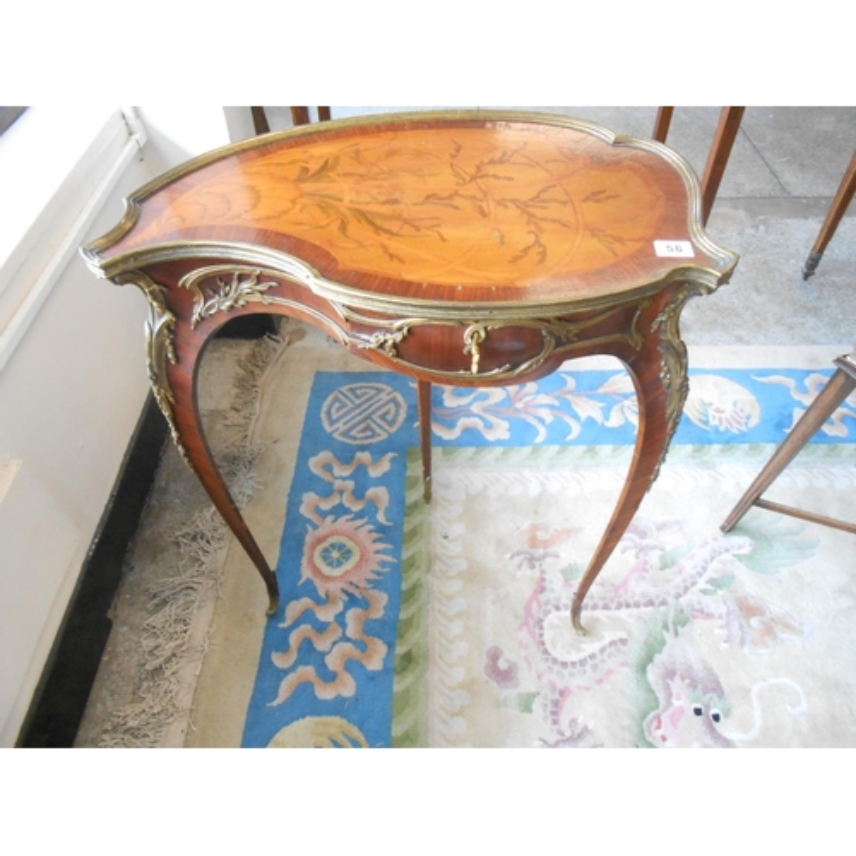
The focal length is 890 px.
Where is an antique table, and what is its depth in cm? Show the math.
Location: (427, 266)
Edge pixels: (88, 261), (730, 271)
Size in the image = √((730 − 88)² + (271 − 261)²) = 642 px
Actual size ≈ 71.1 cm
Depth = focal length × actual size / size in the image = 890 × 71.1 / 642 = 98.6 cm
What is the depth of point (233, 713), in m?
1.283
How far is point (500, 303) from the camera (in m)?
0.886
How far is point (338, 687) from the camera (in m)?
1.309
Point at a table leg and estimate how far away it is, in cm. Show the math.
Location: (653, 433)
Edge pixels: (584, 632), (687, 293)
Size in the image = √((687 − 584)² + (632 − 293)²) = 354 px
Actual size ≈ 40.5 cm
Depth = focal length × actual size / size in the image = 890 × 40.5 / 354 = 101.8 cm
